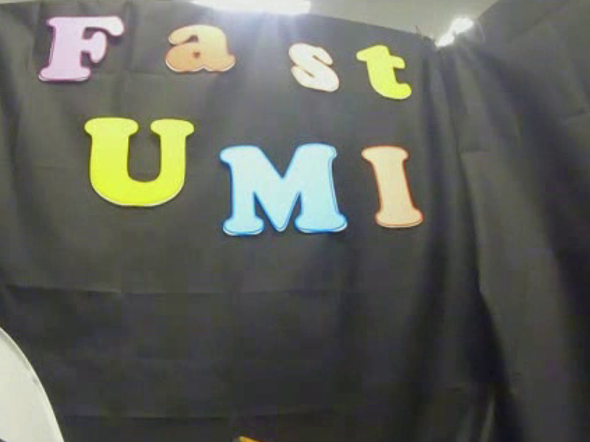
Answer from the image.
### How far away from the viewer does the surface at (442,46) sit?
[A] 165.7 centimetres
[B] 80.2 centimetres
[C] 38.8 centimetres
A

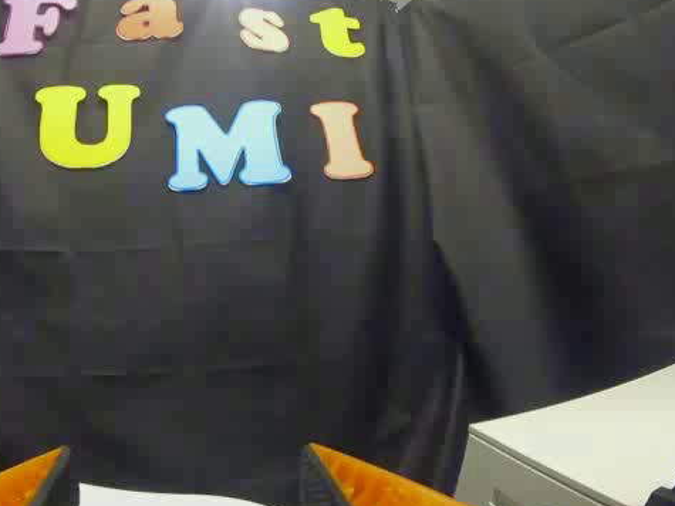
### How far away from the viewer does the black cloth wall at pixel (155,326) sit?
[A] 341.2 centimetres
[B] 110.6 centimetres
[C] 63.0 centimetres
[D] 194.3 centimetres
B

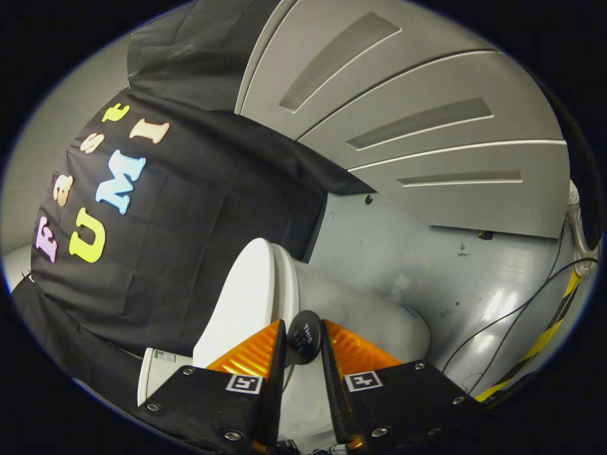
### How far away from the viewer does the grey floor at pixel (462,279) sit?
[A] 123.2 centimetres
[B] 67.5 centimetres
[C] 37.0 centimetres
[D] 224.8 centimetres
C

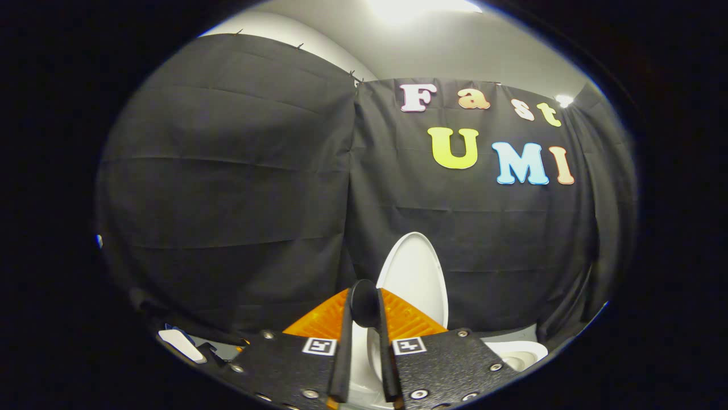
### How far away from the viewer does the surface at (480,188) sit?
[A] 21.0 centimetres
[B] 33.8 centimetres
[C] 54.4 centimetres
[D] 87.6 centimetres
D

